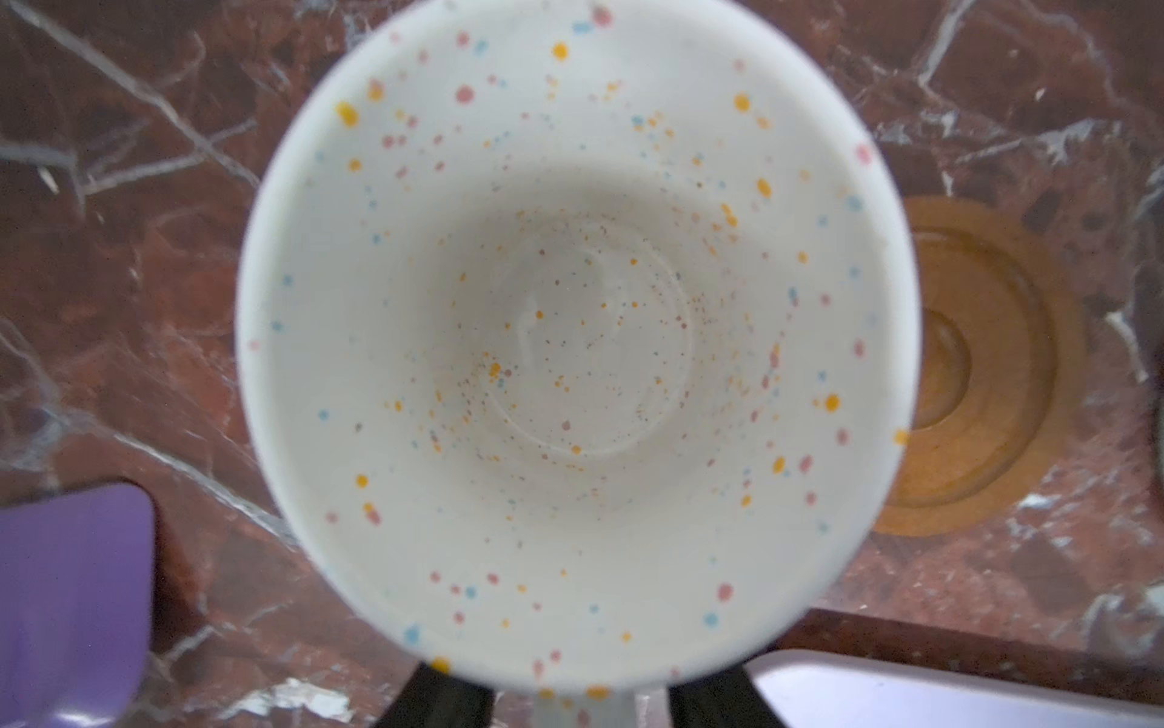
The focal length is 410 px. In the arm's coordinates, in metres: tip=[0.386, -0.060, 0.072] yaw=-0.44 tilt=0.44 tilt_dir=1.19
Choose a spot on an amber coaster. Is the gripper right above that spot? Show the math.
Amber coaster: at (1004, 357)
Where the gripper would land: (580, 498)
Error right in the image ≈ 0.148 m
Error up in the image ≈ 0.051 m
Image right, in the arm's axes = (cos(yaw), sin(yaw)) = (cos(-0.44), sin(-0.44)) = (0.905, -0.426)
Image up, in the arm's axes = (-sin(yaw), cos(yaw)) = (0.426, 0.905)
Move = error right × image right + error up × image up = 0.148 × (0.905, -0.426) + 0.051 × (0.426, 0.905) = (0.156, -0.017) m
New position = tip + move = (0.386, -0.060) + (0.156, -0.017) = (0.542, -0.077) m
Length of the move = √(0.156² + (-0.017)²) = 0.157 m
Lined up (within 0.02 m)? 0.157 ≥ 0.02, so no
